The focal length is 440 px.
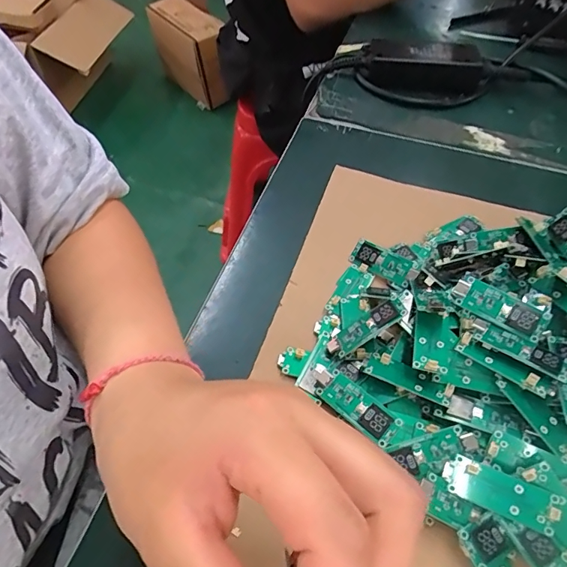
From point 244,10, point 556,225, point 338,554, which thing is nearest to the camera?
point 338,554

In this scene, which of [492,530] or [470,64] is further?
[470,64]

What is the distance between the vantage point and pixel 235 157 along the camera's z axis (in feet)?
3.389

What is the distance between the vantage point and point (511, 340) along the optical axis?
0.796ft

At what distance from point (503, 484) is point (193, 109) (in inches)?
70.32

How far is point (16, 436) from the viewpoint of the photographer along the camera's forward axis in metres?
0.192

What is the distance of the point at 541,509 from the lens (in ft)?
0.683

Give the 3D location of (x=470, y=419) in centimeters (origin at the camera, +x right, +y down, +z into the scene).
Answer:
(10.1, 7.4, 23.9)

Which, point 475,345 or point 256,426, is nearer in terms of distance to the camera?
point 256,426

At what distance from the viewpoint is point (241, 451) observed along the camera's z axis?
0.120m

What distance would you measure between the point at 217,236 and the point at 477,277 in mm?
1064

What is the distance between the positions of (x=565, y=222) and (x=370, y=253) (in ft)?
0.411

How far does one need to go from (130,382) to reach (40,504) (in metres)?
0.085

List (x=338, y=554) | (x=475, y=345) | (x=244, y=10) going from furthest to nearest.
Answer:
(x=244, y=10), (x=475, y=345), (x=338, y=554)

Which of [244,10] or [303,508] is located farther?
[244,10]

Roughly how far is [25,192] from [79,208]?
3.5 cm

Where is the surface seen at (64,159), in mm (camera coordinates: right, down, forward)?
(-132, -75, 268)

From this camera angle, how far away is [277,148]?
2.865 feet

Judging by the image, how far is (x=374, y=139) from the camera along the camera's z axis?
419 mm

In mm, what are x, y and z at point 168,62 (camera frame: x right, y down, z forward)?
(-422, -810, 1622)

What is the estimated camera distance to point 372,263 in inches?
12.44

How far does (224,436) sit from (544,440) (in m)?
0.181

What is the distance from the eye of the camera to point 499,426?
23.3 cm
